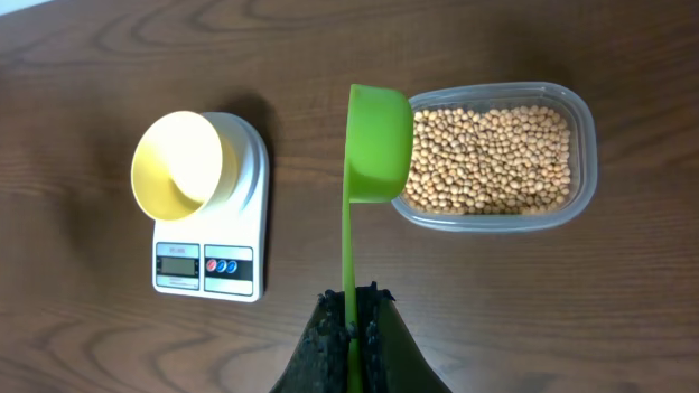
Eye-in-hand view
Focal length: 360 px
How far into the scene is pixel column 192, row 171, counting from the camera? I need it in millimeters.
417 millimeters.
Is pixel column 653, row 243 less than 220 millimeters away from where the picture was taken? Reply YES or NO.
NO.
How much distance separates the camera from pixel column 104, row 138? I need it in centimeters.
53.4 centimeters.
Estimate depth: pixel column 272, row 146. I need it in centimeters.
44.1 centimeters.
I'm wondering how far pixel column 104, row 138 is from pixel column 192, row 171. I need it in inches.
8.9 inches.
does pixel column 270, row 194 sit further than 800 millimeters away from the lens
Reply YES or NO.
NO.
